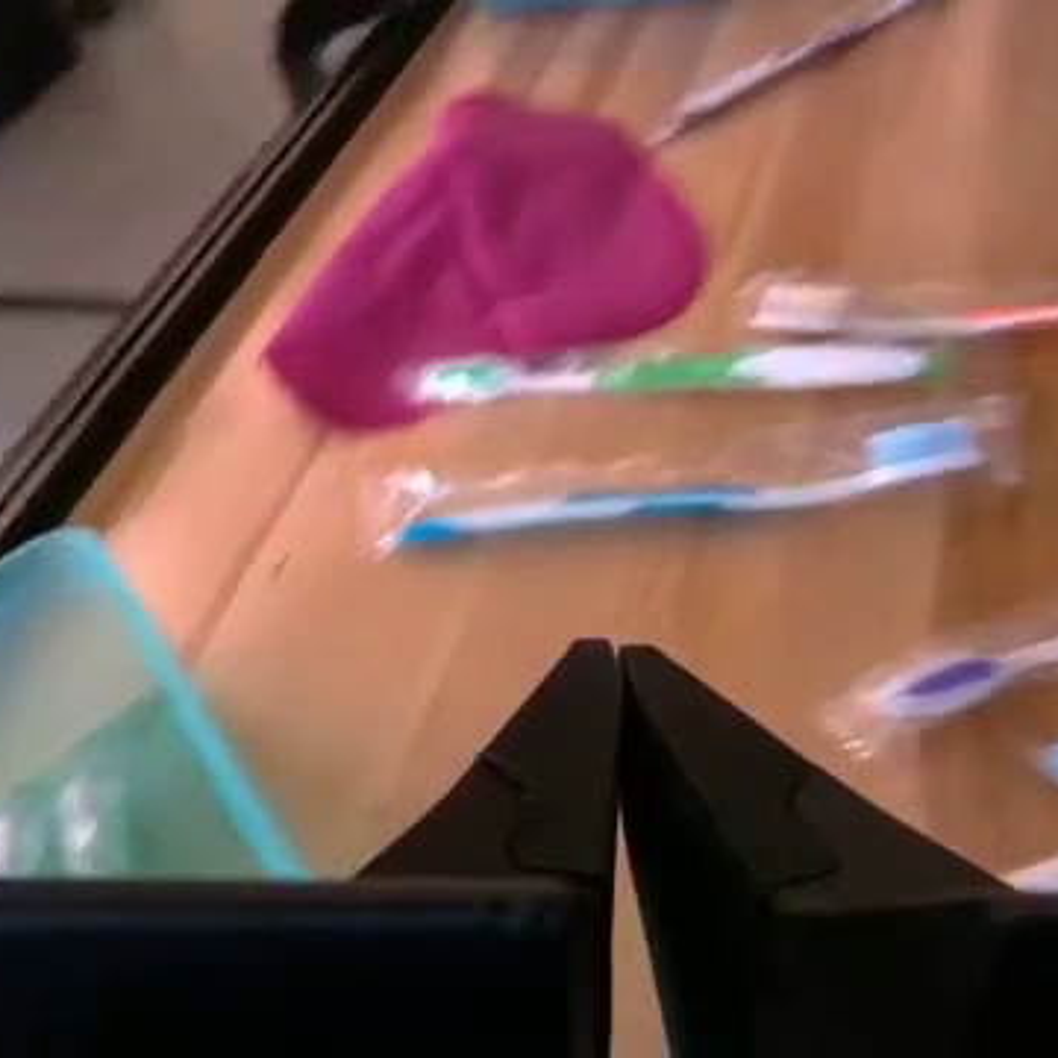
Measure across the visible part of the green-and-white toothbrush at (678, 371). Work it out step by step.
Actual size ~ 19.1 cm
Edges: (415, 382), (938, 361)
Apparent size = sqrt((938 - 415)**2 + (382 - 361)**2) = 523 px
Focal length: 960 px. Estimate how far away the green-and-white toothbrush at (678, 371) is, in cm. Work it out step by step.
Depth = focal length * actual size / apparent size = 960 * 19.1 / 523 = 35.1 cm
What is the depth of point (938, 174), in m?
0.383
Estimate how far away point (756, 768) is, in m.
0.075
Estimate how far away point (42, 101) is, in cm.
334.3
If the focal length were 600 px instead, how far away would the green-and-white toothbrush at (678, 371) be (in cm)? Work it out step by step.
Depth = focal length * actual size / apparent size = 600 * 19.1 / 523 = 21.9 cm
